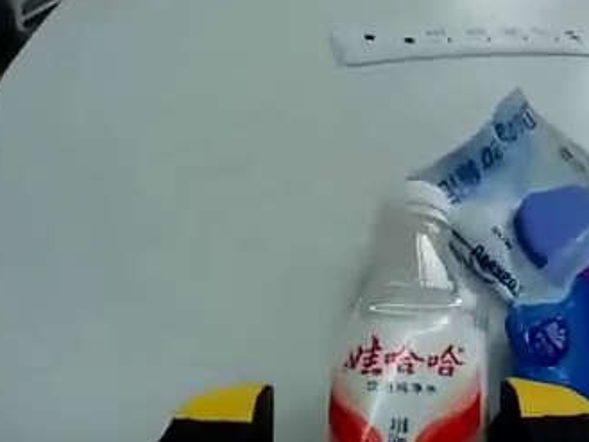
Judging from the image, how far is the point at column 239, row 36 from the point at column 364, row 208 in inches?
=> 8.6 inches.
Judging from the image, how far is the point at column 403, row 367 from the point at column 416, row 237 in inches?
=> 2.0 inches.
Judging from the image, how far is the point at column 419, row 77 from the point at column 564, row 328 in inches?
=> 8.0 inches.
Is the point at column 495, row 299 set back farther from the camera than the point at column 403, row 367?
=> Yep.
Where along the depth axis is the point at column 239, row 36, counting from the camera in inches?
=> 12.4 inches.
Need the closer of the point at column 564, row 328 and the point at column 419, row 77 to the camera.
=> The point at column 564, row 328.
